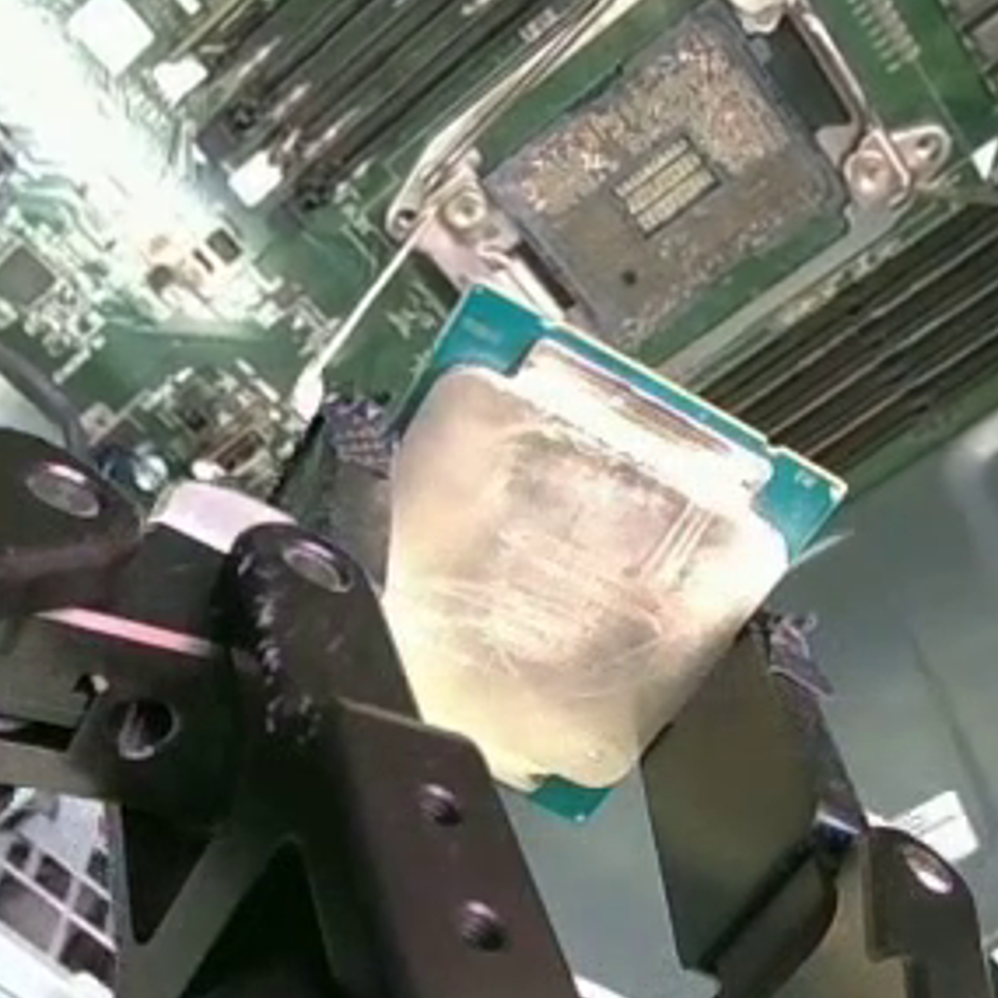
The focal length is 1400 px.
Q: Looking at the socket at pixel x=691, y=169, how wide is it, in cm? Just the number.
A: 6.6
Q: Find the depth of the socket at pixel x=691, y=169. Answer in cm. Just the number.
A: 28.7
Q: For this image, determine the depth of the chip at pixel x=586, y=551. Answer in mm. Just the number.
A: 143
